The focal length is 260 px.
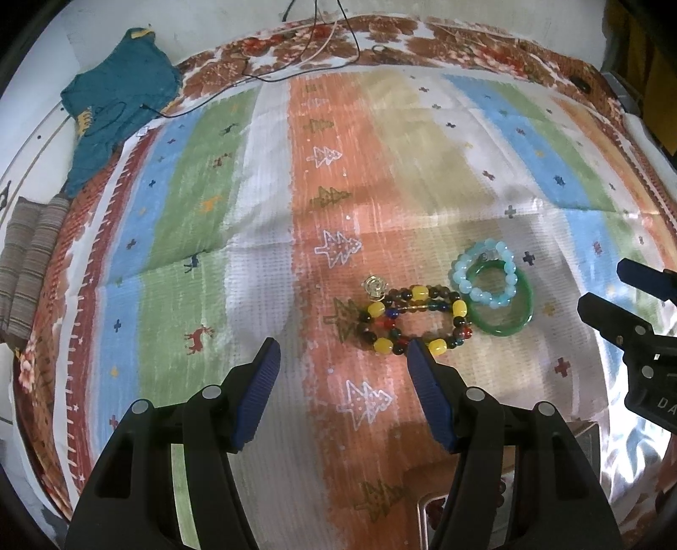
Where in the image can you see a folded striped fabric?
(26,271)

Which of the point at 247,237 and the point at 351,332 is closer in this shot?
the point at 351,332

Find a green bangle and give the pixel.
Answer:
(506, 313)

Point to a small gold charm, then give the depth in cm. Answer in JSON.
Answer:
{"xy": [375, 288], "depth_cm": 21.7}

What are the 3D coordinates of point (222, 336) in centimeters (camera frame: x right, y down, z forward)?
(-10.4, 4.9, 20.3)

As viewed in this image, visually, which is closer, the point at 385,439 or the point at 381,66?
the point at 385,439

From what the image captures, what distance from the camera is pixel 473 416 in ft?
0.214

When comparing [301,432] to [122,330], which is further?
[122,330]

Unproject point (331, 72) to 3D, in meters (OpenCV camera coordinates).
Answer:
(-0.024, -0.412, 0.398)

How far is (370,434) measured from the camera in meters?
0.166

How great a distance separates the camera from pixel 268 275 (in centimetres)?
22.4

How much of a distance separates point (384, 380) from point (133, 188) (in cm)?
46.4

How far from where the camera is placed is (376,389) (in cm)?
18.1

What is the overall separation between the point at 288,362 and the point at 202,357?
0.266ft

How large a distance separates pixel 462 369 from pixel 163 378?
0.867ft

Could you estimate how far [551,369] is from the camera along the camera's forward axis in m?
0.170

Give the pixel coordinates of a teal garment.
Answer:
(114,102)

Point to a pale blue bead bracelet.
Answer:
[485, 275]

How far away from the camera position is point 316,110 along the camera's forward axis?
330 mm

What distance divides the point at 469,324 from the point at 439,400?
0.458 feet

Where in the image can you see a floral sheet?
[466, 47]

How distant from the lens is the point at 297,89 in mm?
369

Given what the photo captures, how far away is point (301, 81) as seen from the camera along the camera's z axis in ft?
1.254
